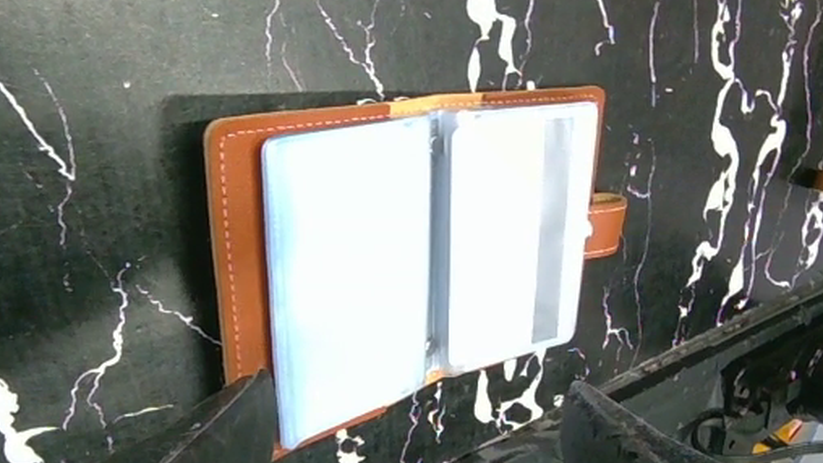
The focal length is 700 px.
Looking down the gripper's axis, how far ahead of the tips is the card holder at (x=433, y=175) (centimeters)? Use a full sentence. Moving straight along its axis, the tool tip reaches the level of the card holder at (x=433, y=175) after 9.4cm.
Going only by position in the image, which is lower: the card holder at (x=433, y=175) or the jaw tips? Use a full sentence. In the image, the jaw tips appear lower than the card holder at (x=433, y=175).
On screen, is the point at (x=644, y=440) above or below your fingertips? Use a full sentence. In the picture, the point at (x=644, y=440) is below the fingertips.
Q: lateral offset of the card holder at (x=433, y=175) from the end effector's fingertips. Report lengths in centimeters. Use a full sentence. To be in line with the card holder at (x=433, y=175), the fingertips should slide 0.6cm to the right.
